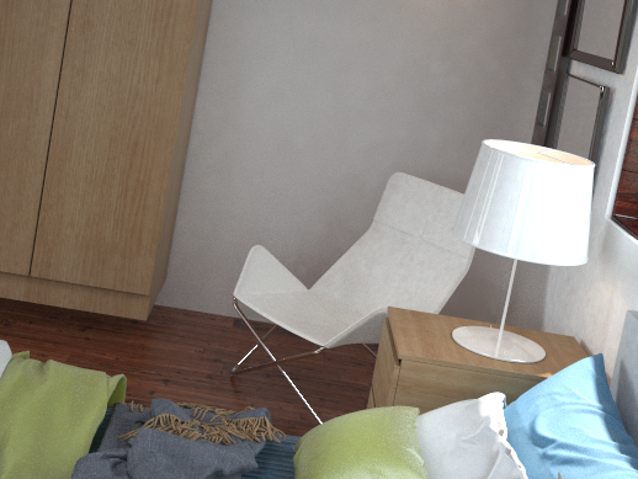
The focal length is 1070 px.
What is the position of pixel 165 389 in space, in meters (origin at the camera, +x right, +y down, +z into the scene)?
(-0.52, 0.51, 3.81)

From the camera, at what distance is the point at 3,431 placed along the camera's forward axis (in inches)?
97.6

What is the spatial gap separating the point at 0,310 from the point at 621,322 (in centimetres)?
240

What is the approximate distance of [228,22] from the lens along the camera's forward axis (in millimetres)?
4378

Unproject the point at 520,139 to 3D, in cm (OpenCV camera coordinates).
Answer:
(85, -42, 451)

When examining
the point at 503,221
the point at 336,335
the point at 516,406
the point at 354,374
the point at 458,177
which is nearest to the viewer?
the point at 516,406

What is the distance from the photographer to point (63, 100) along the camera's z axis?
385 cm

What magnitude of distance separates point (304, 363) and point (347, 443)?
1817 millimetres

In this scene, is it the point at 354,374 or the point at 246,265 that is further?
the point at 354,374

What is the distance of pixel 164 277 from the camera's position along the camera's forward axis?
4.52 metres

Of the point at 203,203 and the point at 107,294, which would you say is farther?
the point at 203,203

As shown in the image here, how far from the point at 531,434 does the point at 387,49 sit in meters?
2.20

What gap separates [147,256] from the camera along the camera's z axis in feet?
13.1

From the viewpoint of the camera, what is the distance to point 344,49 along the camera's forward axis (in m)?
4.41

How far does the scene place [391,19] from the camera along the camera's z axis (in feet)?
14.4

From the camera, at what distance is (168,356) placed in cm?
411

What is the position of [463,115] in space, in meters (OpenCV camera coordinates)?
(0.61, -0.52, 4.48)

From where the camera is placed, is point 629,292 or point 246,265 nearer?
point 629,292

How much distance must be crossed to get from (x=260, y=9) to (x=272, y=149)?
1.93ft

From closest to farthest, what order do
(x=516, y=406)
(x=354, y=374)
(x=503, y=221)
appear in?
(x=516, y=406) → (x=503, y=221) → (x=354, y=374)

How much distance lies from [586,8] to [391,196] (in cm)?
103

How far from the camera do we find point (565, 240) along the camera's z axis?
2.97 metres

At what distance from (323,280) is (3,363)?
162 centimetres
